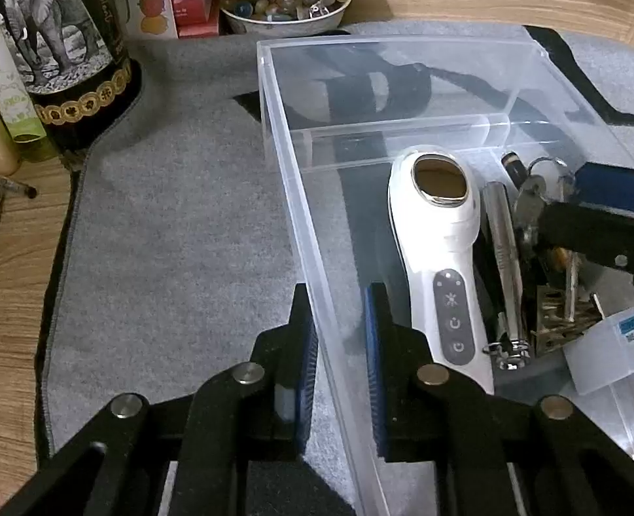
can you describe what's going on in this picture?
a black two-fingered gripper is reaching over the edge of a clear plastic bin. inside are a white handheld device with grey buttons, some metal tools like nail clippers and a few other small items. around it there's a grey cloth, a dark container with an elephant picture and a bowl of small things at the back.
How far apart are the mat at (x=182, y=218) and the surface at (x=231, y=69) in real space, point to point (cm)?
11.5
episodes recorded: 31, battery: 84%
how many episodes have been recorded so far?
31 episodes have been recorded.
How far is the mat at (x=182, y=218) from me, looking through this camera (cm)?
20.5
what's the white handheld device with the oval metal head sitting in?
a clear plastic bin
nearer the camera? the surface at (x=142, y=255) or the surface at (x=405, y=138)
surface at (x=142, y=255)
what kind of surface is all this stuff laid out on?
it's a grey cloth with dark edging spread over a light wooden surface.
